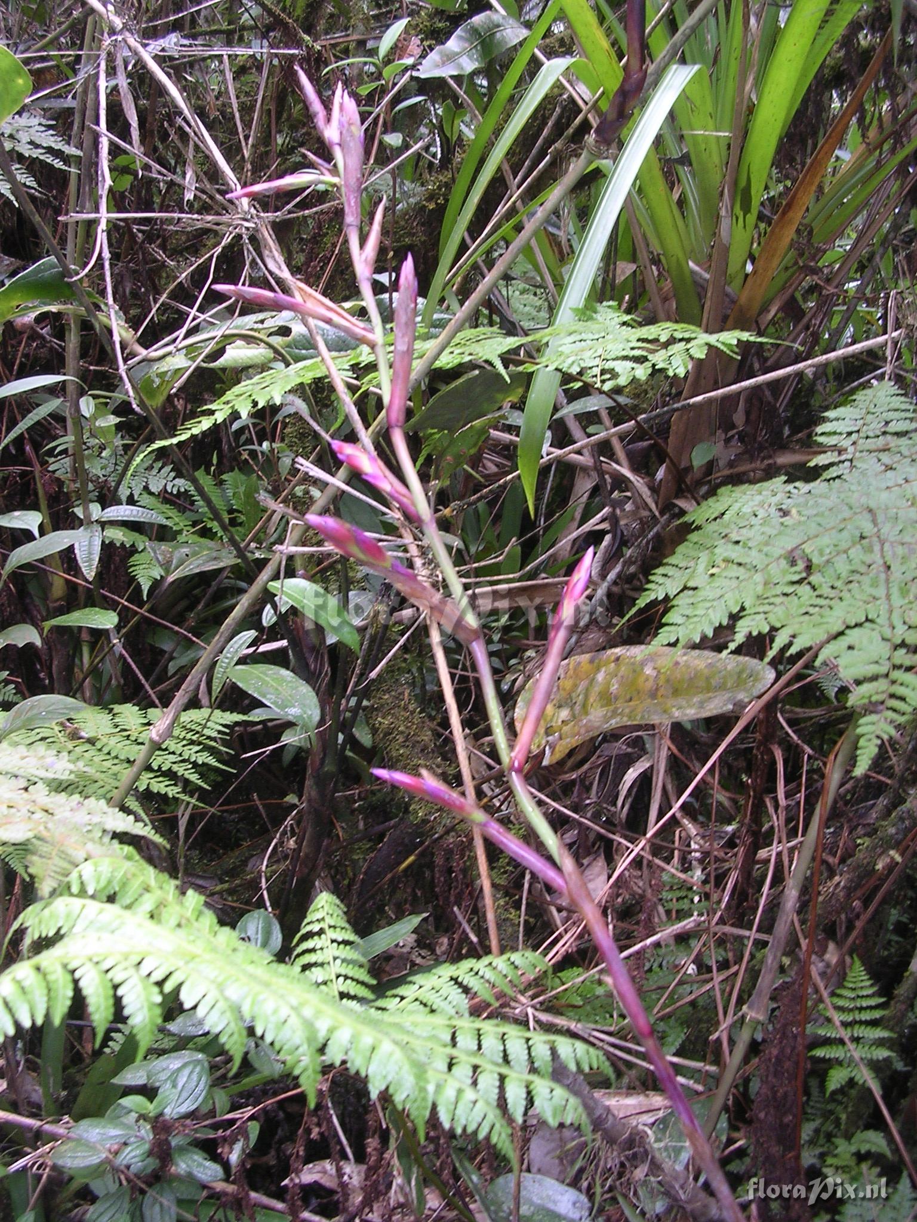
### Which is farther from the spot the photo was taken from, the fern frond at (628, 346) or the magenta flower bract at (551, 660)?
The fern frond is more distant.

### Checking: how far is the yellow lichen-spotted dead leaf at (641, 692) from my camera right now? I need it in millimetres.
The depth is 639 millimetres.

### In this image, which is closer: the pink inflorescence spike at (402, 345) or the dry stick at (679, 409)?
The pink inflorescence spike, I think.

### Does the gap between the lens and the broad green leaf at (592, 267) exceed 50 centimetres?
yes

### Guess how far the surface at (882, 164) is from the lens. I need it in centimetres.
Roughly 92.0 centimetres from the viewpoint.

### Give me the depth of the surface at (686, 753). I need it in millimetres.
Around 914 millimetres.

